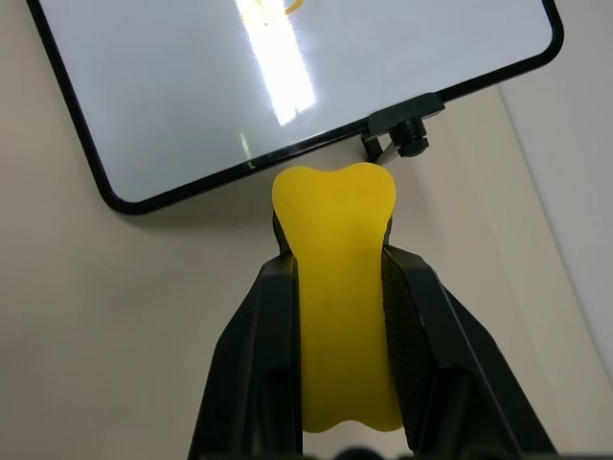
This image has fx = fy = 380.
Input: how far away is the spot at pixel 341,173 from the camera in this shot
Output: Measured from the camera, the spot at pixel 341,173 is 102mm away.
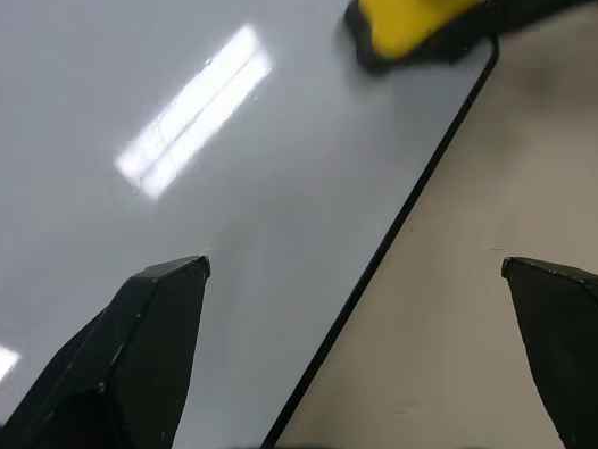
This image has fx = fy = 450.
Input: how far away is the spot at pixel 150,312 from the camera in this shot
Output: Measured from the camera, the spot at pixel 150,312 is 71mm away.
